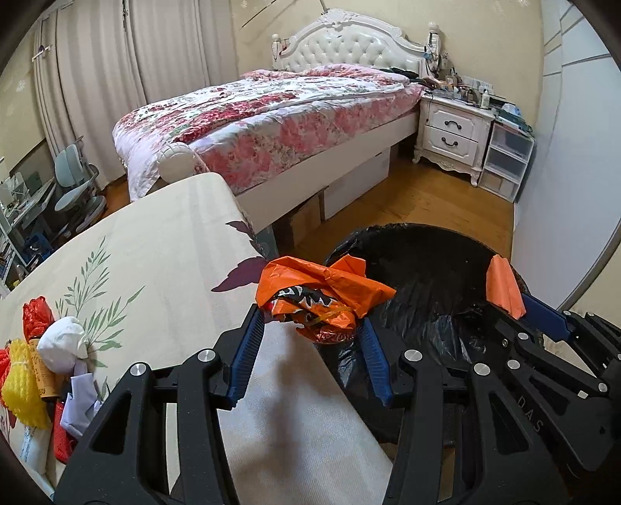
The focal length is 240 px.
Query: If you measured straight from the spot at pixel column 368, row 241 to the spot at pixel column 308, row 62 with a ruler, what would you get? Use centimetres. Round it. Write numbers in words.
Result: Two hundred sixty-two centimetres.
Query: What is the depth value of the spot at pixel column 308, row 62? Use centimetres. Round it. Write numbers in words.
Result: One hundred ninety-eight centimetres.
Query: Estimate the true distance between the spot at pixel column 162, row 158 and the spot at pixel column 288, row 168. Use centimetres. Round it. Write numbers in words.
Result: Forty-four centimetres.
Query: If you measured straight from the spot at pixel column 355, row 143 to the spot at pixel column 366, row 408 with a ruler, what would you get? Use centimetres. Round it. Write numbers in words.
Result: One hundred five centimetres.
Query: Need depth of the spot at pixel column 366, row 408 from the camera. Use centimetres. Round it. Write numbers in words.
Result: Nineteen centimetres.
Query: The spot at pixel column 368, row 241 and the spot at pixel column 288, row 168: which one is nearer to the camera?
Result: The spot at pixel column 368, row 241.
